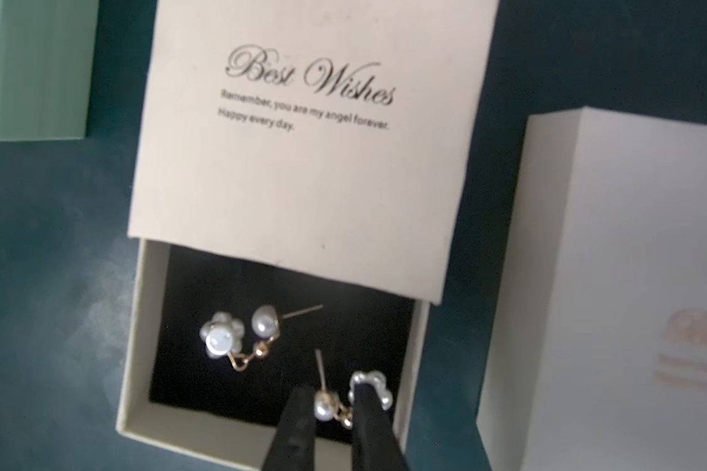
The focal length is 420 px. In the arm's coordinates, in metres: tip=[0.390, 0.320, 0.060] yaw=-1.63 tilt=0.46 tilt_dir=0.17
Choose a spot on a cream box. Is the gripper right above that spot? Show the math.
Cream box: at (317, 33)
Where the gripper would land: (342, 358)
Offset right in the image ~ -0.006 m
Offset up in the image ~ 0.084 m
Image right, in the arm's axes = (cos(yaw), sin(yaw)) = (cos(-1.63), sin(-1.63)) = (-0.059, -0.998)
Image up, in the arm's axes = (-sin(yaw), cos(yaw)) = (0.998, -0.059)
Move = offset right * image right + offset up * image up = -0.006 * (-0.059, -0.998) + 0.084 * (0.998, -0.059) = (0.084, 0.001) m
New position = tip + move = (0.390, 0.320) + (0.084, 0.001) = (0.474, 0.321) m
Length of the move = sqrt(0.084**2 + 0.001**2) = 0.084 m
Lined up (within 0.02 m)? 0.084 >= 0.02, so no
